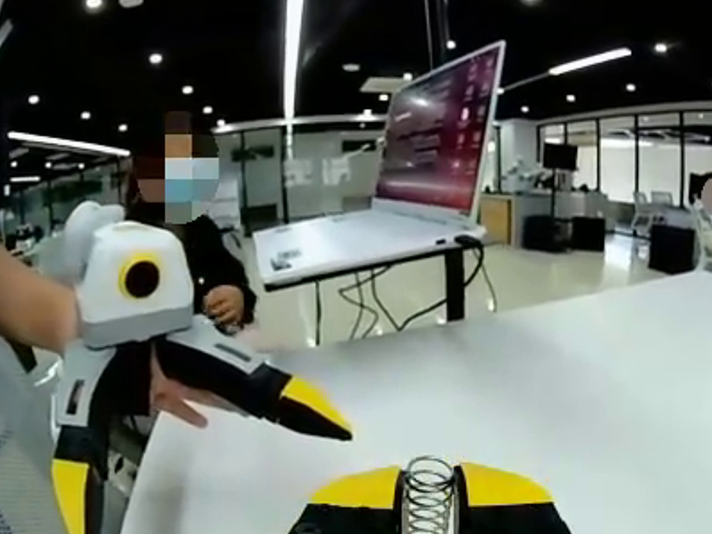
The estimated depth of the point at (217, 117) from the camera is 536.9 cm.
The range from the camera to the point at (578, 248) is 449.9 cm.
From the lens, the point at (703, 452) is about 18.9 cm away.
The additional distance from the camera to the point at (321, 151), beyond the point at (458, 61), is 511.3 cm.
The distance between the lens and the point at (571, 466) is 23.1 cm.
In this image, the depth of the point at (309, 522) is roughly 7.2 cm.
